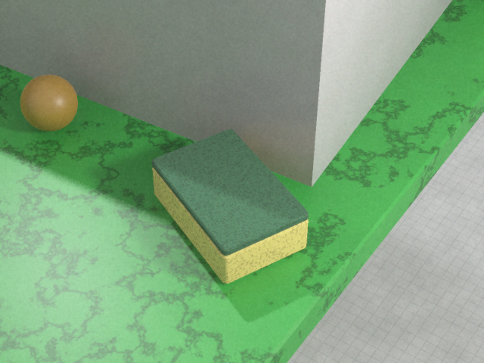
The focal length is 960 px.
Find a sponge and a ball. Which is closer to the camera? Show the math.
Sponge: pixel (230, 205), depth ~ 63.4 cm
Ball: pixel (48, 103), depth ~ 70.9 cm
Depths: 63.4 < 70.9
Answer: sponge
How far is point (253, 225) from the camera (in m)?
0.62
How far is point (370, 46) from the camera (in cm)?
70.2
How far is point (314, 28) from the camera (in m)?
0.60
